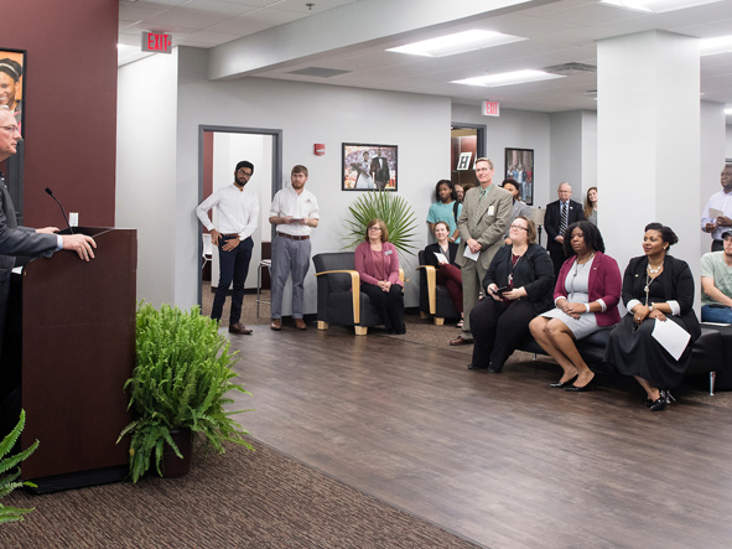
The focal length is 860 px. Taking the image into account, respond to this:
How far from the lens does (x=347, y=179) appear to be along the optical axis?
1076cm

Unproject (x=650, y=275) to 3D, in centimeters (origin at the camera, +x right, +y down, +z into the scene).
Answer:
(200, 1, 594)

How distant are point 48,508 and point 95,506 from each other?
190mm

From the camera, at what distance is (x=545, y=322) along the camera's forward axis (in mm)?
6493

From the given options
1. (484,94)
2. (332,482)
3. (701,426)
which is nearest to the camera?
(332,482)

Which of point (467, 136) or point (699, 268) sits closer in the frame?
point (699, 268)

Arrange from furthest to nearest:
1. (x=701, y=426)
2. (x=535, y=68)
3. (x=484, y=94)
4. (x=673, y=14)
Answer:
(x=484, y=94)
(x=535, y=68)
(x=673, y=14)
(x=701, y=426)

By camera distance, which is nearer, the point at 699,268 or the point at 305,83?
the point at 699,268

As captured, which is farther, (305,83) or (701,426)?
(305,83)

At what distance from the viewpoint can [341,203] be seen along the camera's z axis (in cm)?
1078

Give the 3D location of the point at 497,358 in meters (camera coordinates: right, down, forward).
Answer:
(1.07, 0.68, 6.95)

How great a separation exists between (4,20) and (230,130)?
12.5 ft

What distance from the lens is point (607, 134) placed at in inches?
278

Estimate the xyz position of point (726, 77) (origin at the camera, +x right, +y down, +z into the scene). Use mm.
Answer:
(4138, -2264, 9646)

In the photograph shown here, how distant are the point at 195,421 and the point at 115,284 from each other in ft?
2.39

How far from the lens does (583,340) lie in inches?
252

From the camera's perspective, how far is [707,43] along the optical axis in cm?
784

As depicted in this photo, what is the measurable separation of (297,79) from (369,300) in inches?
114

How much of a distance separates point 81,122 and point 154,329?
10.3ft

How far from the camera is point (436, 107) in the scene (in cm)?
1155

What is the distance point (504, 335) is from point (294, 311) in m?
3.40

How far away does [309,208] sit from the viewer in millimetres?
9725

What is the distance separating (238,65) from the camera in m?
9.27
